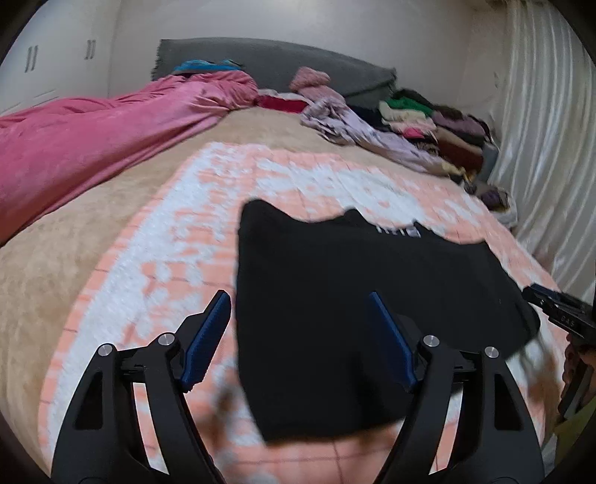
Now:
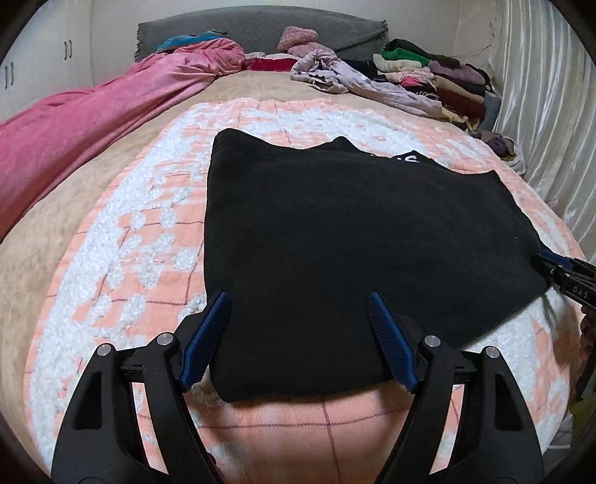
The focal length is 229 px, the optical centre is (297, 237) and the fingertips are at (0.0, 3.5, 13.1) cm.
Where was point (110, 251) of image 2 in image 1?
[135, 299]
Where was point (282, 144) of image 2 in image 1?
[298, 209]
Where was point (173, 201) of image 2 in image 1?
[197, 258]
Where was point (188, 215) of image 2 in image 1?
[214, 276]
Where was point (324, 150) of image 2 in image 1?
[338, 225]
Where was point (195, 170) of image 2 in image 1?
[217, 227]
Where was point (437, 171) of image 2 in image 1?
[434, 244]
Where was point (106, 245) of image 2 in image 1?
[130, 291]
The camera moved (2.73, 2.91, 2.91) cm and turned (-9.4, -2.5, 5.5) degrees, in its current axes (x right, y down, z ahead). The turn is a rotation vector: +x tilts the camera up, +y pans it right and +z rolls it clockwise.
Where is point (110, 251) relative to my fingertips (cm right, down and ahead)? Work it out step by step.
Same point in image 1: (135, 299)
Lens distortion: too large to triangulate
Estimated depth ≈ 14.4 cm
Right of the camera ≈ -15.8 cm
Down from the camera ≈ 1.3 cm
From the fingertips = (right, down, depth) − fingertips = (-15.8, 1.3, 14.4) − (0.0, 3.5, 13.1) = (-15.8, -2.2, 1.3) cm
Between the fingers? no
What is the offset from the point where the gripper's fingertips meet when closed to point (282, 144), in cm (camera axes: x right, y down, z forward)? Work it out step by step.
Same point in image 1: (298, 209)
Lens distortion: too large to triangulate
Estimated depth ≈ 29.6 cm
Right of the camera ≈ -2.1 cm
Down from the camera ≈ -12.7 cm
From the fingertips = (right, down, depth) − fingertips = (-2.1, -12.7, 29.6) − (0.0, 3.5, 13.1) = (-2.1, -16.2, 16.5) cm
Between the fingers? no
